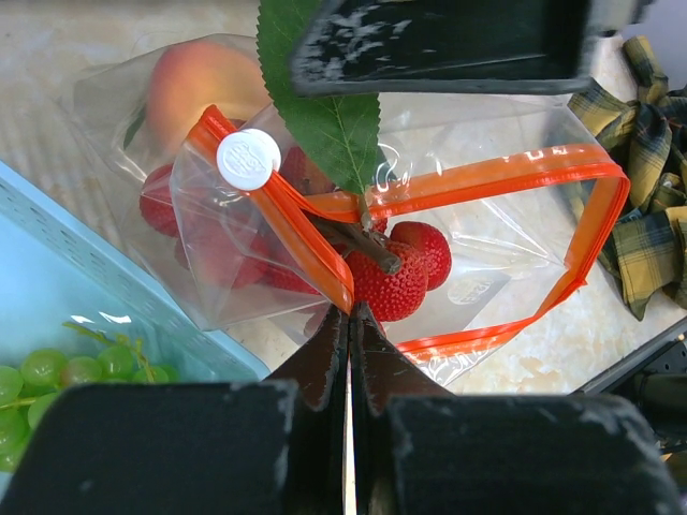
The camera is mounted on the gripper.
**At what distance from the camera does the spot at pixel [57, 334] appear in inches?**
9.0 in.

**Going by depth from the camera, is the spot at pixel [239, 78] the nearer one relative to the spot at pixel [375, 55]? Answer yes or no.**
No.

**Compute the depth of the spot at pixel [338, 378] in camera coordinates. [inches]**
3.3 in.

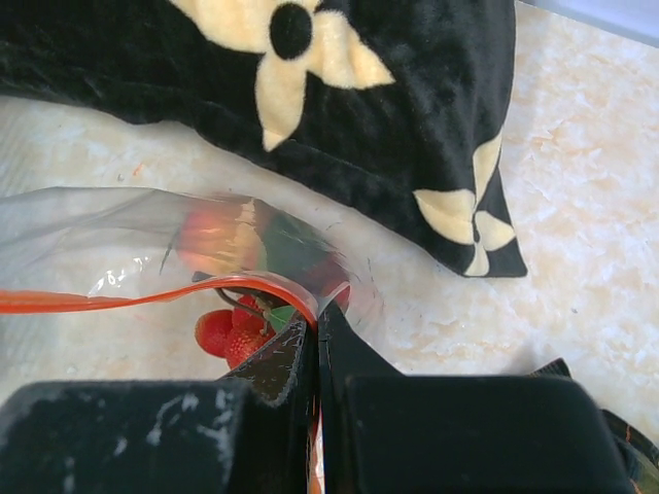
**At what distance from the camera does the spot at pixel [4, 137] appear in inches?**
15.0 in.

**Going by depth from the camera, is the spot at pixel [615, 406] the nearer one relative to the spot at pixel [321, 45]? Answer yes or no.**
No.

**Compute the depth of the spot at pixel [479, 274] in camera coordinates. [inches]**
13.4 in.

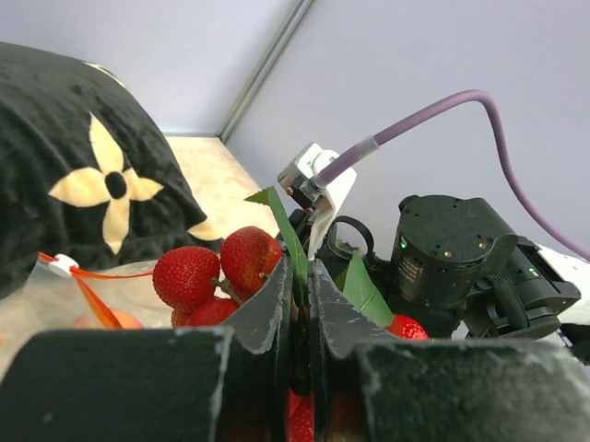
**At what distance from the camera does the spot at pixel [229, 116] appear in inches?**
39.4 in.

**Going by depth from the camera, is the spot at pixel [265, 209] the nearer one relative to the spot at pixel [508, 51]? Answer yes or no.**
No.

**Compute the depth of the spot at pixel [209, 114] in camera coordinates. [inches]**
37.3 in.

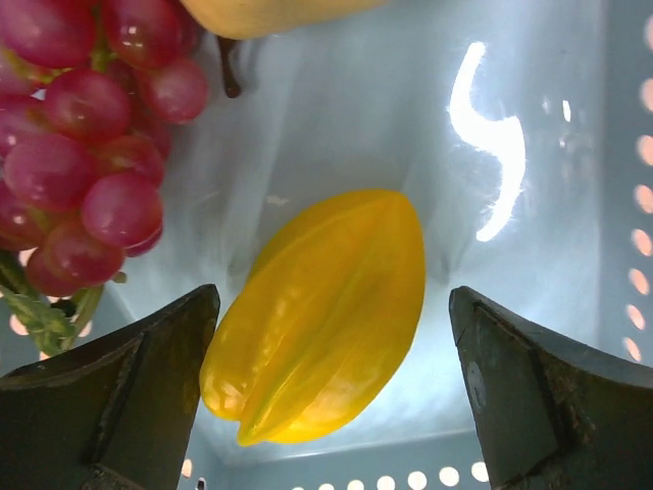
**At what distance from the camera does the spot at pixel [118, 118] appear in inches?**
3.9 in.

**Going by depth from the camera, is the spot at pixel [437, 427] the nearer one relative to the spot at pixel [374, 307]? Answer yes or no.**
No.

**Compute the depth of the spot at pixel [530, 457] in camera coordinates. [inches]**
3.5 in.

